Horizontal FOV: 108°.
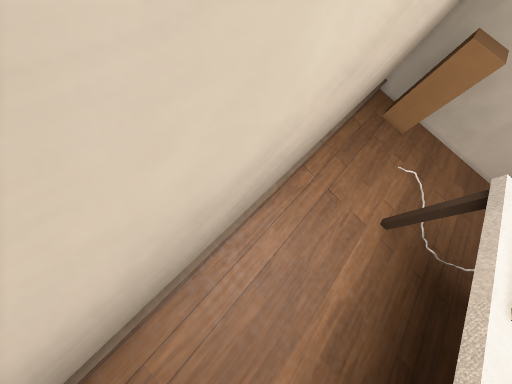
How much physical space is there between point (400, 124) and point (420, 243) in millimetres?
1362

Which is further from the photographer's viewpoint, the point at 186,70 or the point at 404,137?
the point at 404,137

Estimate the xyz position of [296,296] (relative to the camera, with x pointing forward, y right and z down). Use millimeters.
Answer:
(1234, 267, 689)

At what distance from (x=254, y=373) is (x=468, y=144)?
10.548 ft

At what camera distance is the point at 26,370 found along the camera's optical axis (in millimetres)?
247

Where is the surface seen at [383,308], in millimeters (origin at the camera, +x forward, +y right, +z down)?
(1359, 926, 846)

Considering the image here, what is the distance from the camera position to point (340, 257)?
1.42 metres

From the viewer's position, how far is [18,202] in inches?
2.87

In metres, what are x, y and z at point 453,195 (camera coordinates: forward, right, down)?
(2.046, 2.160, 0.038)

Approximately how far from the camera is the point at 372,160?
6.286ft

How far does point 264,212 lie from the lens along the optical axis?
54.93 inches

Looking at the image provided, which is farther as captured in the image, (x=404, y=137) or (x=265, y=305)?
(x=404, y=137)

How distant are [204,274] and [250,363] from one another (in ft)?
1.78

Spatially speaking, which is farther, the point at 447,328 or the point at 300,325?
the point at 447,328

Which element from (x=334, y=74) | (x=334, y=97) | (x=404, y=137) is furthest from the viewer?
(x=404, y=137)

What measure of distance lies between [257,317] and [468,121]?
3.02 metres

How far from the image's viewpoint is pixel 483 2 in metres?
1.61

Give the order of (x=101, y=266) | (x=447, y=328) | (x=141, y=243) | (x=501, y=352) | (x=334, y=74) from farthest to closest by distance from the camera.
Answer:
(x=447, y=328)
(x=501, y=352)
(x=334, y=74)
(x=141, y=243)
(x=101, y=266)

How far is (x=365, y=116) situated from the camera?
2.16 meters

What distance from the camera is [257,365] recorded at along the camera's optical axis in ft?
3.43

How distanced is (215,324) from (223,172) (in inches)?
45.20

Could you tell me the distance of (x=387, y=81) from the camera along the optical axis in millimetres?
2374

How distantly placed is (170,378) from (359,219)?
162.6 centimetres
